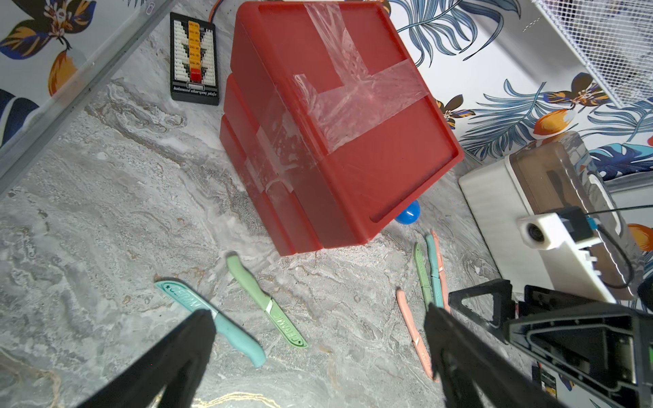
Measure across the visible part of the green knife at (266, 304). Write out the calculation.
Physical size ≈ 16.8 cm
Endpoints: (227, 256), (303, 348)
Apparent size = √((303 - 227)² + (348 - 256)²) = 119 px
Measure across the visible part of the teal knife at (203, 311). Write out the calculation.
Physical size ≈ 16.4 cm
Endpoints: (165, 280), (265, 361)
Apparent size = √((265 - 165)² + (361 - 280)²) = 129 px
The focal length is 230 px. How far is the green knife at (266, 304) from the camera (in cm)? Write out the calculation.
Depth = focal length × physical size / apparent size = 230 × 16.8 / 119 = 32.5 cm
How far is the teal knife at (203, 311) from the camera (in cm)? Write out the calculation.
Depth = focal length × physical size / apparent size = 230 × 16.4 / 129 = 29.2 cm
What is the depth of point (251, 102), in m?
0.226
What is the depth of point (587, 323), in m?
0.181
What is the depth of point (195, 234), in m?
0.318
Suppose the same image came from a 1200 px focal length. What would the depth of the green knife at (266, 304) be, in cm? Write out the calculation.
Depth = focal length × physical size / apparent size = 1200 × 16.8 / 119 = 169.4 cm
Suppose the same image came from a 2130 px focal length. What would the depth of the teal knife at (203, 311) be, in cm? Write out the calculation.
Depth = focal length × physical size / apparent size = 2130 × 16.4 / 129 = 270.8 cm
